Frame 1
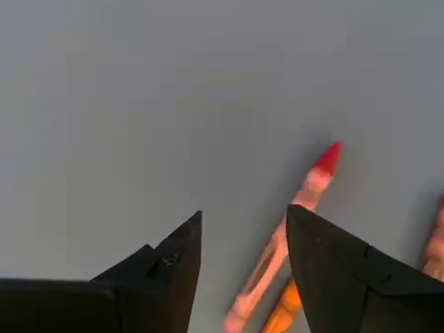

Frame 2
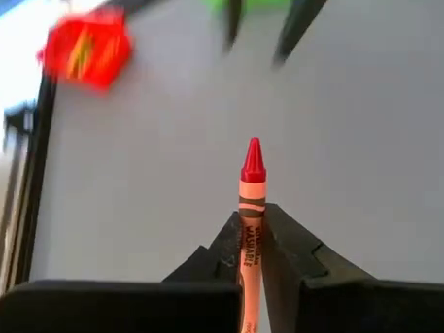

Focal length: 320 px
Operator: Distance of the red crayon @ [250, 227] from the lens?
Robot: 9.1cm
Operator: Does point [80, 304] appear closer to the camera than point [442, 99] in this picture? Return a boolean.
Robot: true
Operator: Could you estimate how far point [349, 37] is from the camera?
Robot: 34.9cm
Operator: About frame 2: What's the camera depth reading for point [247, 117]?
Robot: 35.1cm
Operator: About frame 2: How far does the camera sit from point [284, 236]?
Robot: 8.0cm
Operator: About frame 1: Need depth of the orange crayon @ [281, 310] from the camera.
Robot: 13.6cm
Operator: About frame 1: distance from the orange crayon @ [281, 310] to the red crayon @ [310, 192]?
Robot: 5.5cm
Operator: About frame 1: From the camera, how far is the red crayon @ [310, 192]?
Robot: 12.3cm
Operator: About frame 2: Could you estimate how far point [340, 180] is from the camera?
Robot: 28.3cm
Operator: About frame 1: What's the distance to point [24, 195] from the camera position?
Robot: 13.8cm
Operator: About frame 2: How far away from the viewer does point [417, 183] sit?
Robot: 25.9cm
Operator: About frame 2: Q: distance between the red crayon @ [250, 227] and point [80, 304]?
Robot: 6.2cm
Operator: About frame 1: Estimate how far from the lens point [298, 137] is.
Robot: 12.4cm
